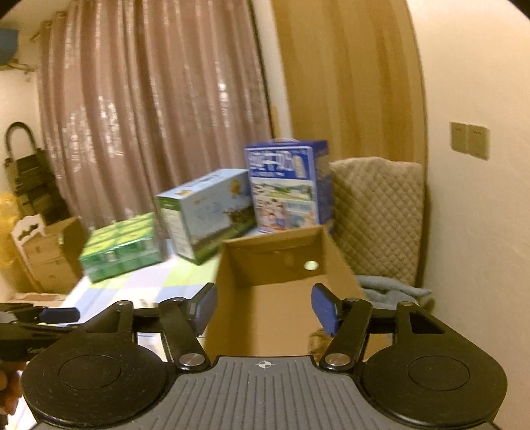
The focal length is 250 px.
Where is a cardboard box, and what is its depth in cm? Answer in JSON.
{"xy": [291, 182], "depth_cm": 65.3}
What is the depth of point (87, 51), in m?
1.119
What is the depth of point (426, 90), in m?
0.631
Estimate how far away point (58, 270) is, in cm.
104.6
